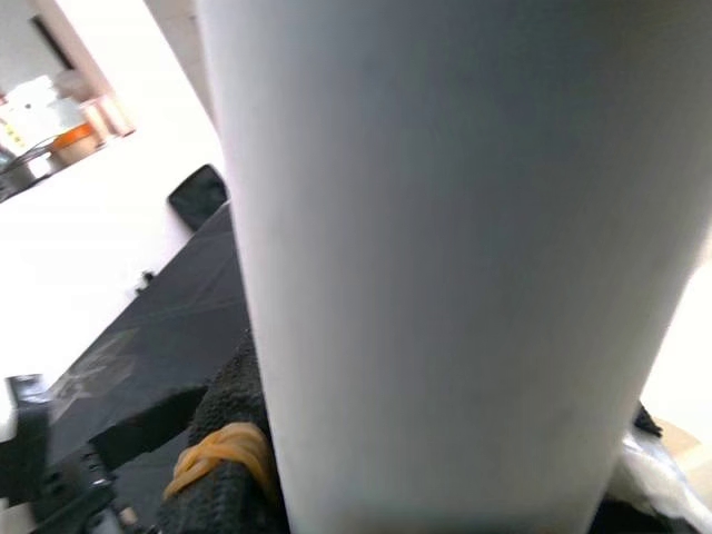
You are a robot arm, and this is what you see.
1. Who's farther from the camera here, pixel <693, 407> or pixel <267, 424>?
Pixel <693, 407>.
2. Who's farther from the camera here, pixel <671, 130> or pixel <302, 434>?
Pixel <302, 434>.
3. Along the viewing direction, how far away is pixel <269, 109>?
About 46mm.
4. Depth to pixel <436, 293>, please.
About 47mm.
